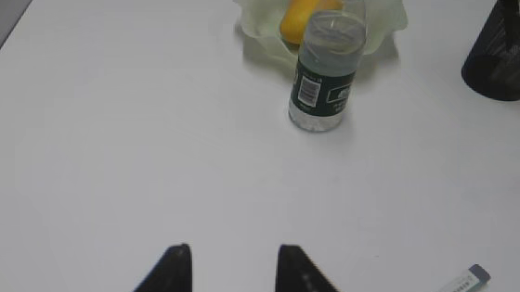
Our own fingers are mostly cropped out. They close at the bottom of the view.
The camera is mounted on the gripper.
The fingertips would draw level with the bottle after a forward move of 32.1 centimetres.
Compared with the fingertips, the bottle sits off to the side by 9.3 centimetres right.
